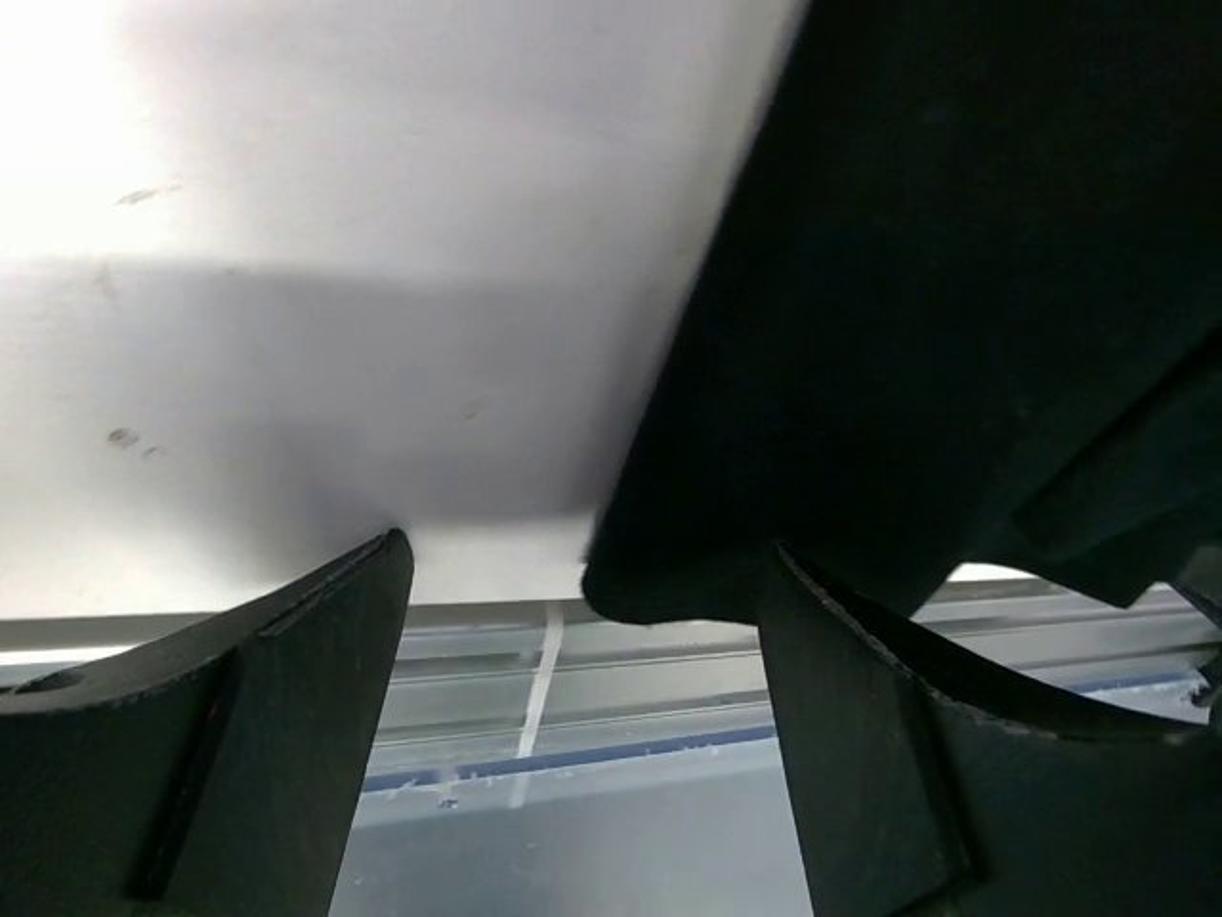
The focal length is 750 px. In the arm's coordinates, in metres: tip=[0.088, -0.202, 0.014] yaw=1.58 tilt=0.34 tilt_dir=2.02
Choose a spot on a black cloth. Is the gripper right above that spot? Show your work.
Black cloth: pixel (944, 362)
Where the gripper would land: (566, 517)
Offset right in the image: about 0.067 m
Offset up in the image: about 0.037 m
Image right, in the arm's axes = (cos(yaw), sin(yaw)) = (cos(1.58), sin(1.58)) = (-0.009, 1.000)
Image up, in the arm's axes = (-sin(yaw), cos(yaw)) = (-1.000, -0.009)
Move = offset right * image right + offset up * image up = 0.067 * (-0.009, 1.000) + 0.037 * (-1.000, -0.009) = (-0.038, 0.067) m
Target = tip + move = (0.088, -0.202) + (-0.038, 0.067) = (0.050, -0.135) m
Length of the move = sqrt((-0.038)^2 + 0.067^2) = 0.077 m
Lined up (within 0.02 m)? 0.077 >= 0.02, so no
